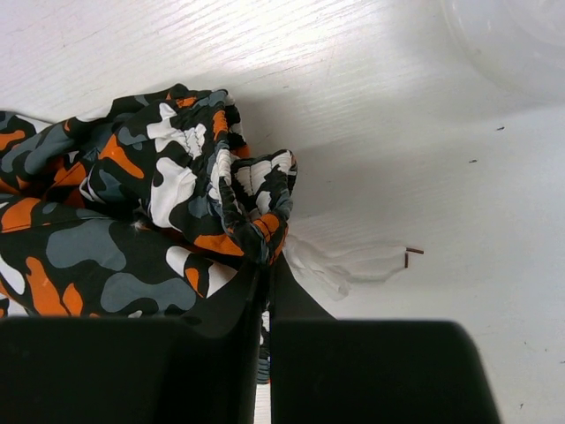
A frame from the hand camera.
* **the surface at (507, 334) ↔ the white drawstring near (345, 260) distance (inches):** 5
* **the surface at (147, 268) ↔ the surface at (461, 102) distance (inches):** 7
* **the surface at (185, 157) ↔ the surface at (351, 277) distance (inches):** 6
* **the surface at (440, 41) ↔ the surface at (197, 132) distance (inches):** 5
